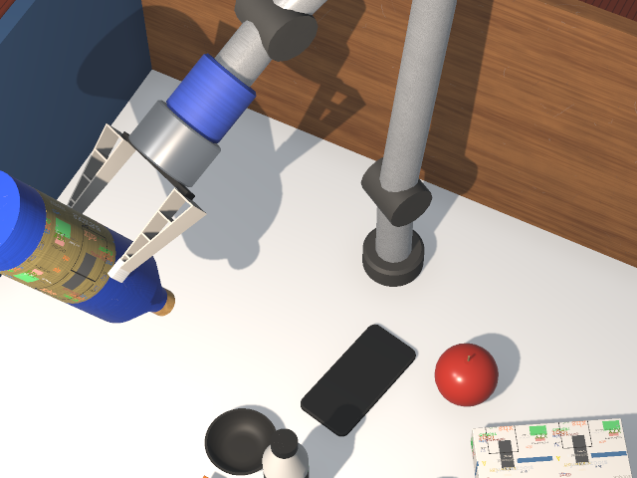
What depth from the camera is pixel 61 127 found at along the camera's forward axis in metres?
2.038

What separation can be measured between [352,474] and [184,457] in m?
0.199

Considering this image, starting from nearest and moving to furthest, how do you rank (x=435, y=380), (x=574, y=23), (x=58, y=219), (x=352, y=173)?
(x=58, y=219), (x=574, y=23), (x=435, y=380), (x=352, y=173)

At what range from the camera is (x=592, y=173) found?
1.935 meters

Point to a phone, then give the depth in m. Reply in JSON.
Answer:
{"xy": [357, 379], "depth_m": 1.951}

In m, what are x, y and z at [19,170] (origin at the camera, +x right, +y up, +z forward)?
(-0.365, 0.083, 1.978)

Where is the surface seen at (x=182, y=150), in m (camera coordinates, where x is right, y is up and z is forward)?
(-0.134, 0.087, 1.595)

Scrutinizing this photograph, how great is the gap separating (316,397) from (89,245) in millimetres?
455

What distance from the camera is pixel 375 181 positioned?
190.1 cm

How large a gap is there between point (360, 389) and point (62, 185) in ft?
1.597

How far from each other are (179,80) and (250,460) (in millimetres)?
582

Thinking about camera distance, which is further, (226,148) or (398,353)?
(226,148)

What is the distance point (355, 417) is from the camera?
75.73 inches

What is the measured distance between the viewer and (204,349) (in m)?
1.986

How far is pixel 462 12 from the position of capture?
181.9cm

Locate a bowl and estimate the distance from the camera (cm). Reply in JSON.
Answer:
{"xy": [239, 441], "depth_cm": 191.3}

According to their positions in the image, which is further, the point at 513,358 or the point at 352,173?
the point at 352,173

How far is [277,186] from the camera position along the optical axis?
6.945 ft

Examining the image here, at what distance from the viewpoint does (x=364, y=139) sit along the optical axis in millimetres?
2111
